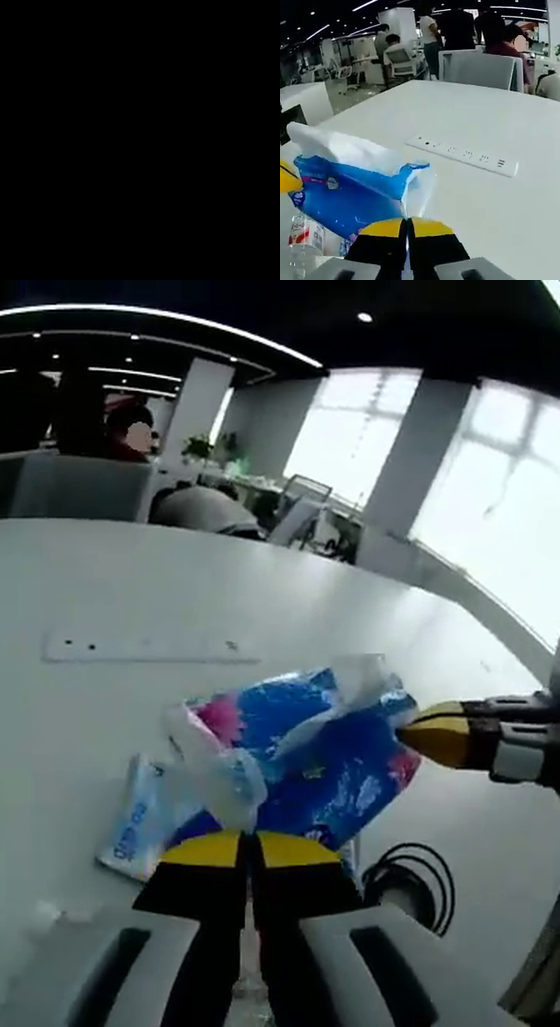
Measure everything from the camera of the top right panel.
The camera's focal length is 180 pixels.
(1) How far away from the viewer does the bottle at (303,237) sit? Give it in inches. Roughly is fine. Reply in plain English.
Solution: Along the camera's viewing axis, the bottle at (303,237) is 8 inches out.
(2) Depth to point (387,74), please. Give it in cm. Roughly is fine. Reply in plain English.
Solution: Looking through the camera, point (387,74) is about 365 centimeters away.
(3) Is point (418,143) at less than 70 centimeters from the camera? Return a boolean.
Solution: true
